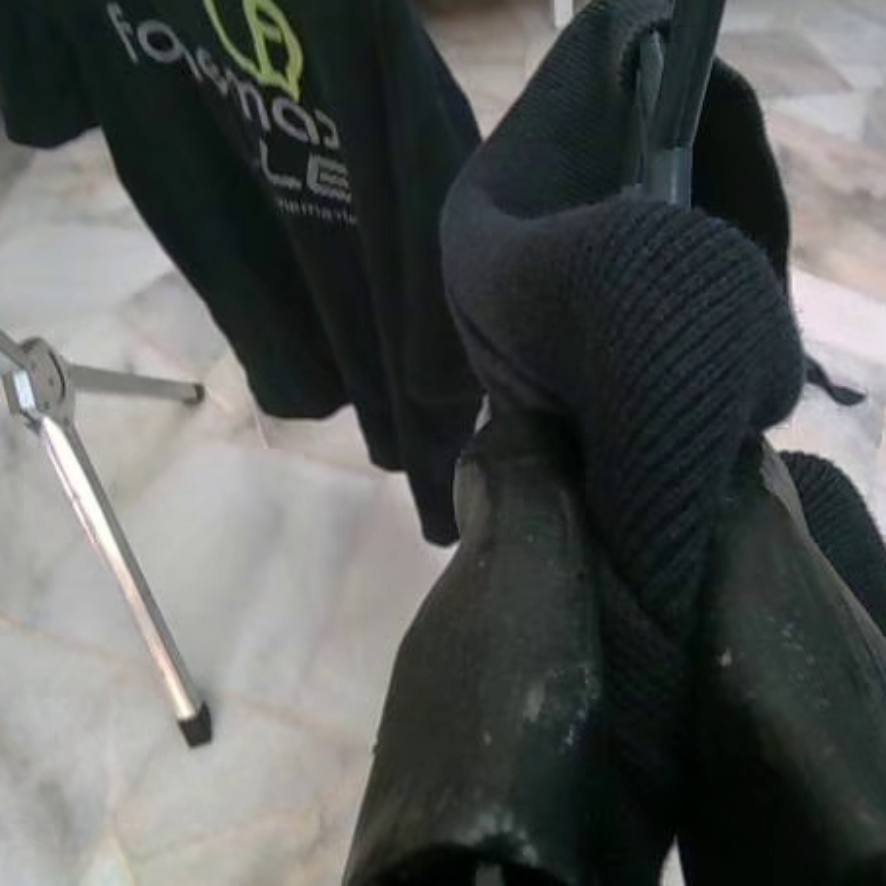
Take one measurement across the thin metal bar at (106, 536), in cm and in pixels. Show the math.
Real span ≈ 32.4 cm
Endpoints: (51, 420), (194, 719)
Span in pixels = √((194 − 51)² + (719 − 420)²) = 331 px
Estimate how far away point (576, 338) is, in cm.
6.7
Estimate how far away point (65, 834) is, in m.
0.75
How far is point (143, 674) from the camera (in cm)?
81.9
